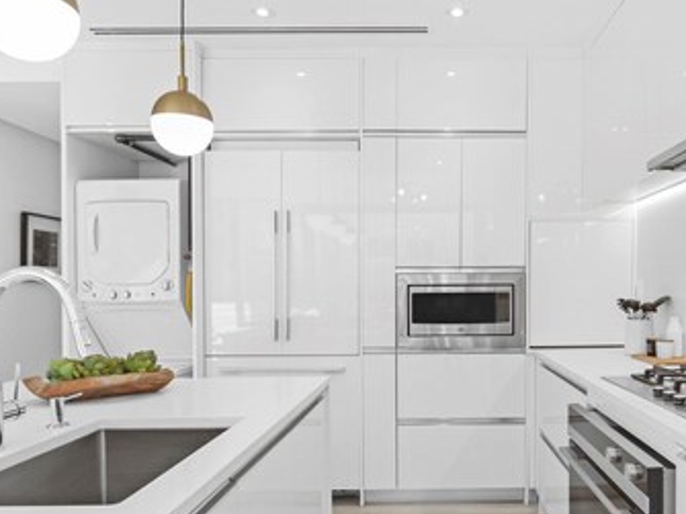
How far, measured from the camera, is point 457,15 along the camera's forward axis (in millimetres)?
3101

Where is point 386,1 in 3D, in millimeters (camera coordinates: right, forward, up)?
(245, 3043, 1263)

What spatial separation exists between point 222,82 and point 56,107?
156 centimetres

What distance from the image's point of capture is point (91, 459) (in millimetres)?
1642

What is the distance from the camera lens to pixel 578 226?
3.31 metres

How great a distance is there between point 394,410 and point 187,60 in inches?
90.4

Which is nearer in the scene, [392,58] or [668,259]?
[668,259]

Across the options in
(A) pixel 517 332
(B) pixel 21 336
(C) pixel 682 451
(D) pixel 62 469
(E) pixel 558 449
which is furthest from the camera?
(B) pixel 21 336

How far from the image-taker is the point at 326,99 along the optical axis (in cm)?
360

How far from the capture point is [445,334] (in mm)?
3375

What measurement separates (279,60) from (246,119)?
15.6 inches

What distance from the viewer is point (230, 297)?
362 cm

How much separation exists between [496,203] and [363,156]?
827 mm

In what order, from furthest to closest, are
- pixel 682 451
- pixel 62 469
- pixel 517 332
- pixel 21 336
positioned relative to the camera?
pixel 21 336 → pixel 517 332 → pixel 62 469 → pixel 682 451

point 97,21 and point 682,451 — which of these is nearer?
point 682,451

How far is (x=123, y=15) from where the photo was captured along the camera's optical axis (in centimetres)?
346

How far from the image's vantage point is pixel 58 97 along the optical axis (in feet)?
14.4

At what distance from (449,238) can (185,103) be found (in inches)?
67.2

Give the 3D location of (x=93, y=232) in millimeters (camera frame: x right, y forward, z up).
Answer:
(-1411, 3840, 122)

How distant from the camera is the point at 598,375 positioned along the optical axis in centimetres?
215

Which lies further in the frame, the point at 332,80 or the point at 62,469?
the point at 332,80

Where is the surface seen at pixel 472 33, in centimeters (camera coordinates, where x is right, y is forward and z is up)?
(75, 332, 125)

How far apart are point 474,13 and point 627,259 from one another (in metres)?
1.62
